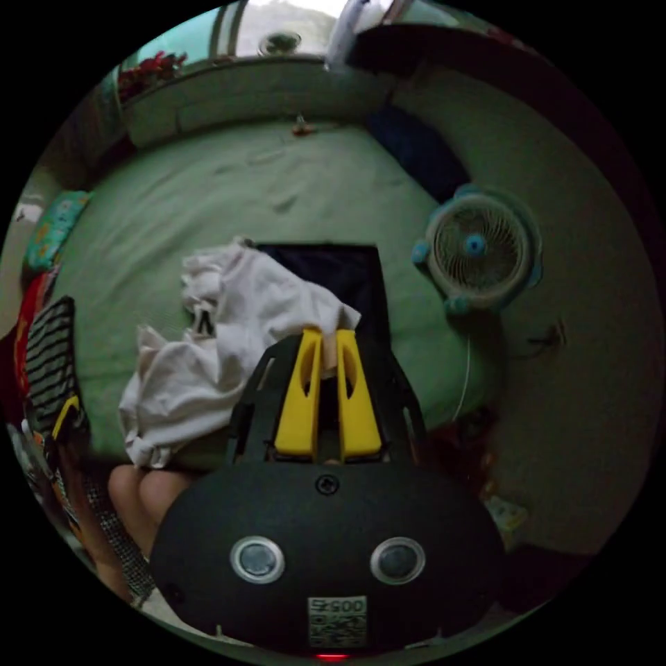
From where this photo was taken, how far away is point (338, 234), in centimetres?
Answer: 52.7 centimetres.
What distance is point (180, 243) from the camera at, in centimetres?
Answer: 42.4 centimetres.
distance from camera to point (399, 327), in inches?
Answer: 19.2 inches.
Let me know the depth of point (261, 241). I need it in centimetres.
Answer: 46.9 centimetres.
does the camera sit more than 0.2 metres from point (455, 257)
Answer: Yes.
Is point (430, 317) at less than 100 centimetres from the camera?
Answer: Yes.
